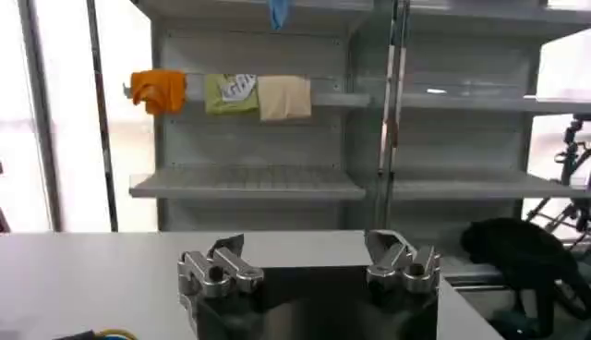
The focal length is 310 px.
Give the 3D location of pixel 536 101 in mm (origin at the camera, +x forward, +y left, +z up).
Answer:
(1250, -983, 308)

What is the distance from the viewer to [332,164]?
1572 mm

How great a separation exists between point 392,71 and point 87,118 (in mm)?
1603

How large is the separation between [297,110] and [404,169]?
0.748 metres

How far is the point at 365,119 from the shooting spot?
1.248m

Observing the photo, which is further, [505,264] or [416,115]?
[416,115]

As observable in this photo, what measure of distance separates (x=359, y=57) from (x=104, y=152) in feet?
3.466

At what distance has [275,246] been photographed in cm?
59.0

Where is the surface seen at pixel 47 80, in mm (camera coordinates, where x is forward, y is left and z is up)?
(1611, 1340, 505)

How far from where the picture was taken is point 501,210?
5.555 ft

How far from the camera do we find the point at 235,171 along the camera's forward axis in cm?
143.4

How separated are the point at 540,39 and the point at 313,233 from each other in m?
1.639

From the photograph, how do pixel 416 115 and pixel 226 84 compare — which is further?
pixel 416 115

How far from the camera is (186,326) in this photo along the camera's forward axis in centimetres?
37.1

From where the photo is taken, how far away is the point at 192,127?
1476mm

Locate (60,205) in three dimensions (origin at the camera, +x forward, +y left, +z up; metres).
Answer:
(1.754, 1.384, -0.172)

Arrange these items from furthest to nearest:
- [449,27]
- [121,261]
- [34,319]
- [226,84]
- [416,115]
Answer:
[416,115] → [449,27] → [226,84] → [121,261] → [34,319]

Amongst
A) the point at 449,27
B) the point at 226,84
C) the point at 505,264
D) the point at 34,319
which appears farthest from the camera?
the point at 449,27

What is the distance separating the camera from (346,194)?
3.965ft

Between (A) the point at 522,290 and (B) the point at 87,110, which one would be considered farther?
(B) the point at 87,110

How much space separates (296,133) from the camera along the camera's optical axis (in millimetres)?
1523

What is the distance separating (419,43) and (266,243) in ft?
4.498

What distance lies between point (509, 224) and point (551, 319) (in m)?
0.383
